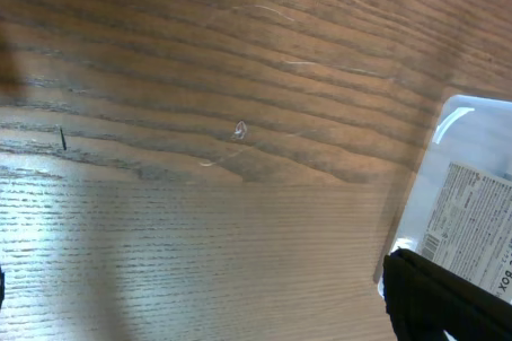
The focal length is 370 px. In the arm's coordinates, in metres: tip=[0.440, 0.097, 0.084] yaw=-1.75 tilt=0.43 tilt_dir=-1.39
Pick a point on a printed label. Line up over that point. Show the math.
Printed label: at (491, 220)
Spot straight below the gripper: (130, 153)
Gap right in the picture ≈ 0.192 m
Gap up in the picture ≈ -0.045 m
Picture right, in the arm's axes = (cos(yaw), sin(yaw)) = (cos(-1.75), sin(-1.75)) = (-0.178, -0.984)
Picture up, in the arm's axes = (-sin(yaw), cos(yaw)) = (0.984, -0.178)
Move = gap right × picture right + gap up × picture up = 0.192 × (-0.178, -0.984) + (-0.045) × (0.984, -0.178) = (-0.078, -0.181) m
Goal = tip + move = (0.440, 0.097) + (-0.078, -0.181) = (0.362, -0.084) m
Length of the move = √((-0.078)² + (-0.181)²) = 0.197 m
Already lined up (within 0.02 m)? 0.197 ≥ 0.02, so no
